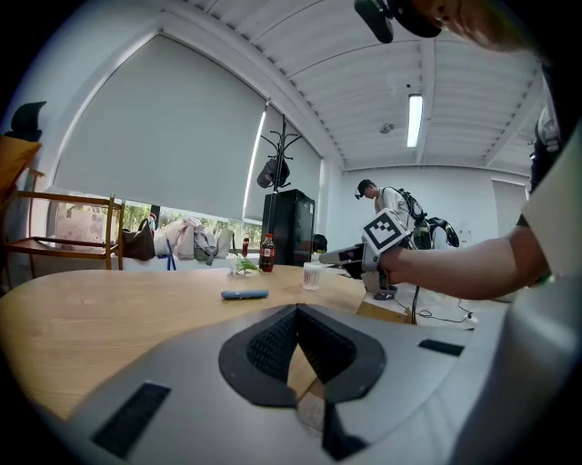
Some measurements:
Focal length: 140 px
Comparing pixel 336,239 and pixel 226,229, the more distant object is pixel 336,239.
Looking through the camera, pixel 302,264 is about 1.33m away.
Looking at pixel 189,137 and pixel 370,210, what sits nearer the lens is pixel 189,137.
